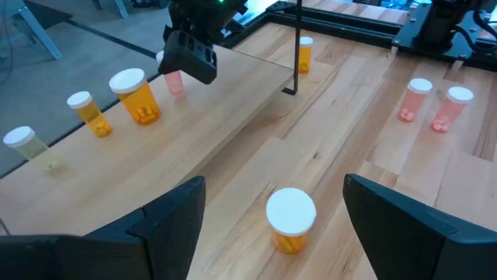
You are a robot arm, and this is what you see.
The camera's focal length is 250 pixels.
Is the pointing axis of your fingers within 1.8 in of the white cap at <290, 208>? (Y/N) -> N
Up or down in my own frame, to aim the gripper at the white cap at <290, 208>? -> In the tool frame, the vertical direction toward the white cap at <290, 208> is down.
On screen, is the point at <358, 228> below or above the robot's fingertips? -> In the picture, the point at <358, 228> is below the robot's fingertips.
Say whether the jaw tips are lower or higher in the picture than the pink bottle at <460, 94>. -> In the picture, the jaw tips appear lower than the pink bottle at <460, 94>.
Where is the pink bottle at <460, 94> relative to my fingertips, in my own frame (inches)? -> It needs 9.9 in to the right, 0.2 in up and 8.6 in forward.
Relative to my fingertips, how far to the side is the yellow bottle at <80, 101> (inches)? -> My estimate is 8.6 in to the left.
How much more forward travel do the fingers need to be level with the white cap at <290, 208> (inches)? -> Approximately 3.9 in.
